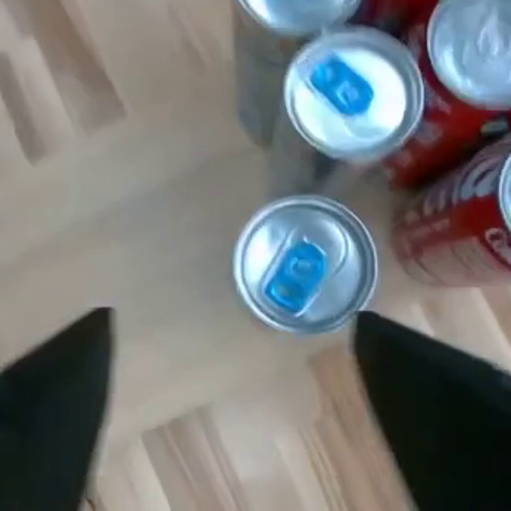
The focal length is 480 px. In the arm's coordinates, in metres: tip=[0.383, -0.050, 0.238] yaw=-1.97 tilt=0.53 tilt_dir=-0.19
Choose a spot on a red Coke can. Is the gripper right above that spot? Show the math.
Red Coke can: at (488, 46)
Going straight down, the gripper lands at: (254, 323)
Error right in the image ≈ 0.096 m
Error up in the image ≈ 0.110 m
Image right, in the arm's axes = (cos(yaw), sin(yaw)) = (cos(-1.97), sin(-1.97)) = (-0.389, -0.921)
Image up, in the arm's axes = (-sin(yaw), cos(yaw)) = (0.921, -0.389)
Move = error right * image right + error up * image up = 0.096 * (-0.389, -0.921) + 0.110 * (0.921, -0.389) = (0.064, -0.131) m
Target = tip + move = (0.383, -0.050) + (0.064, -0.131) = (0.447, -0.181) m
Length of the move = sqrt(0.064^2 + (-0.131)^2) = 0.146 m
Lined up (within 0.02 m)? 0.146 >= 0.02, so no
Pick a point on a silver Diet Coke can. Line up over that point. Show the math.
Silver Diet Coke can: at (354, 84)
Going straight down, the gripper lands at: (254, 323)
Error right in the image ≈ 0.040 m
Error up in the image ≈ 0.090 m
Image right, in the arm's axes = (cos(yaw), sin(yaw)) = (cos(-1.97), sin(-1.97)) = (-0.389, -0.921)
Image up, in the arm's axes = (-sin(yaw), cos(yaw)) = (0.921, -0.389)
Move = error right * image right + error up * image up = 0.040 * (-0.389, -0.921) + 0.090 * (0.921, -0.389) = (0.067, -0.072) m
Target = tip + move = (0.383, -0.050) + (0.067, -0.072) = (0.450, -0.122) m
Length of the move = sqrt(0.067^2 + (-0.072)^2) = 0.098 m
Lined up before moving (within 0.02 m)? 0.098 >= 0.02, so no
